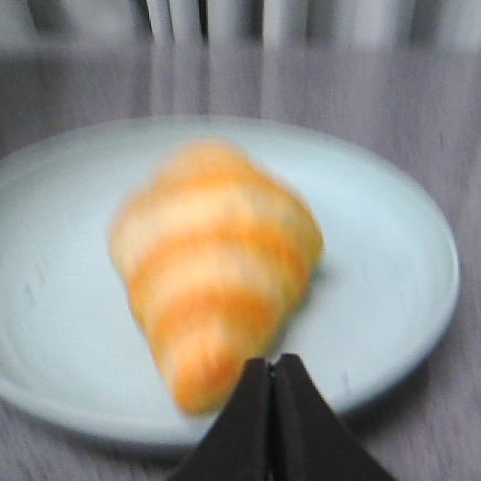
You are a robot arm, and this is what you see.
[request] Does the bread measure less than 4.6 cm from side to side? Reply YES or NO.
[reply] NO
[request] Which object lies further away from the lens, the bread or the plate?
[reply] the plate
